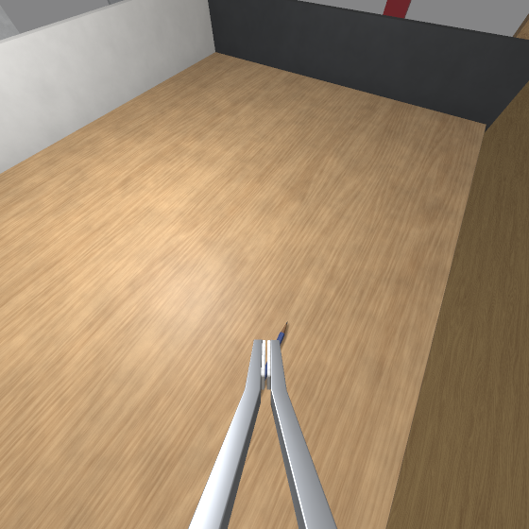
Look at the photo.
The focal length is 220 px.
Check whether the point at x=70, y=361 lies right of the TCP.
No.

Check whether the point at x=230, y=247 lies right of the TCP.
No.

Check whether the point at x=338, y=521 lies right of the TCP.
Yes.

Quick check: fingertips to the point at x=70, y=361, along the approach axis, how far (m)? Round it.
0.15 m.

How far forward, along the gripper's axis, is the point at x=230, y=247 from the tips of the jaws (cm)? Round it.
33 cm.

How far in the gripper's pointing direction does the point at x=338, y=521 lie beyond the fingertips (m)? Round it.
0.01 m.

